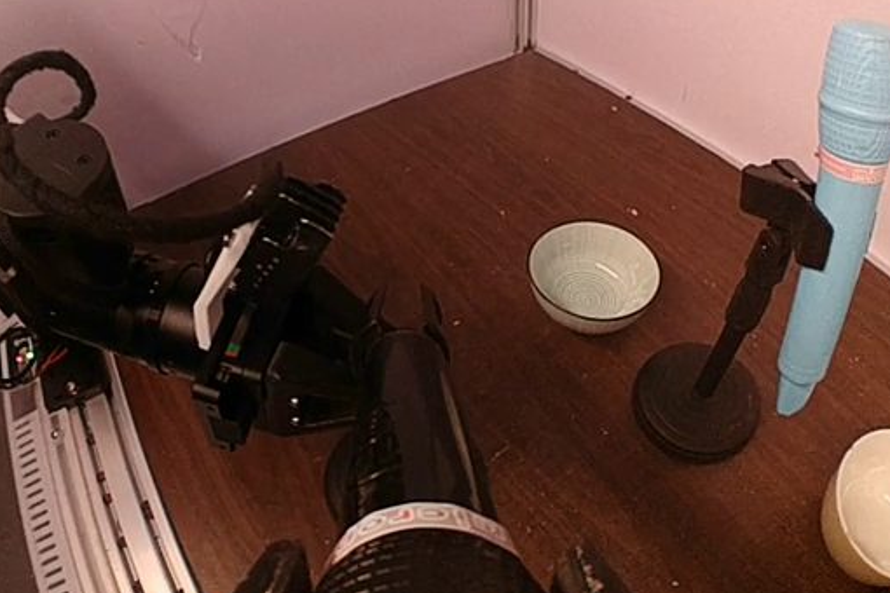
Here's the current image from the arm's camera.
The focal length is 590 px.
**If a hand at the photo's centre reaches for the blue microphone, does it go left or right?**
right

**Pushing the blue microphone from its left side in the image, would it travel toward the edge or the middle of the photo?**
the edge

